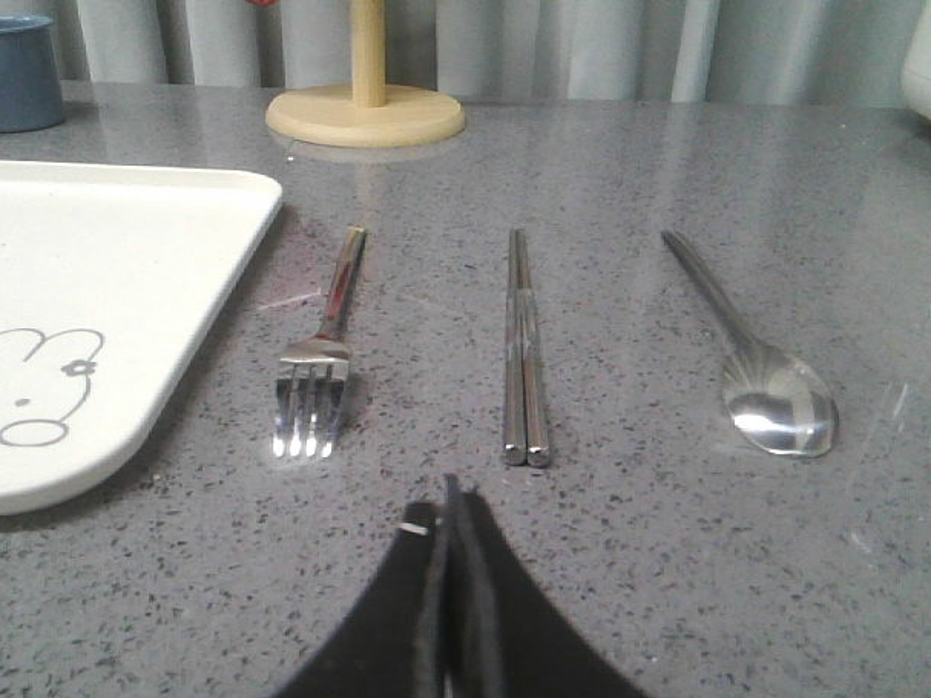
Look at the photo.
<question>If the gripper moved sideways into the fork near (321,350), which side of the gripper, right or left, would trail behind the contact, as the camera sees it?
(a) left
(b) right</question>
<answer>(b) right</answer>
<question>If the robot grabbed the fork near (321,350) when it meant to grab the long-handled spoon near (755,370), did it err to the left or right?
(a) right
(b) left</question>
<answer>(b) left</answer>
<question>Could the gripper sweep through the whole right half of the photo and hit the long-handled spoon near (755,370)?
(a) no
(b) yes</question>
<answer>(b) yes</answer>
